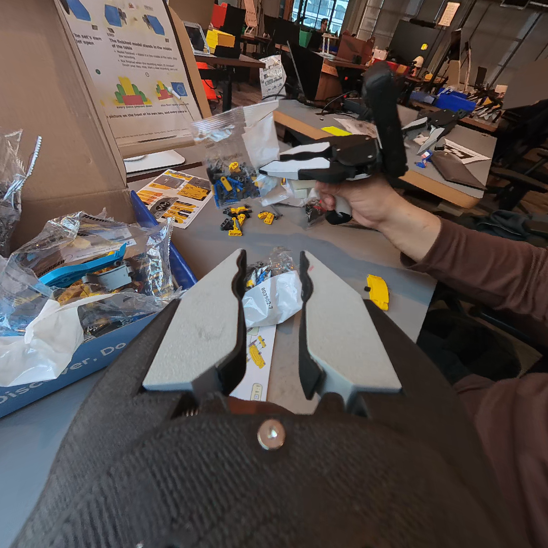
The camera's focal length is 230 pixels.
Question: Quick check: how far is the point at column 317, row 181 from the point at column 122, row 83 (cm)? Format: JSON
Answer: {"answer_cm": 38.5}

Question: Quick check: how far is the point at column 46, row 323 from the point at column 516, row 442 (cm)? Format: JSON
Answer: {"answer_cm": 41.0}

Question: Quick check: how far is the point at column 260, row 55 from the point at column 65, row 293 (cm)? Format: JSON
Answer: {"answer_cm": 590.6}

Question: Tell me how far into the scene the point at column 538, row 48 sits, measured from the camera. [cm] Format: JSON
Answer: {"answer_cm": 455.6}

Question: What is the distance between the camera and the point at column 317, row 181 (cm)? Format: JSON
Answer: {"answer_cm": 32.2}

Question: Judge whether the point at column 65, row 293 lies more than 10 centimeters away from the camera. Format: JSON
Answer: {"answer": true}

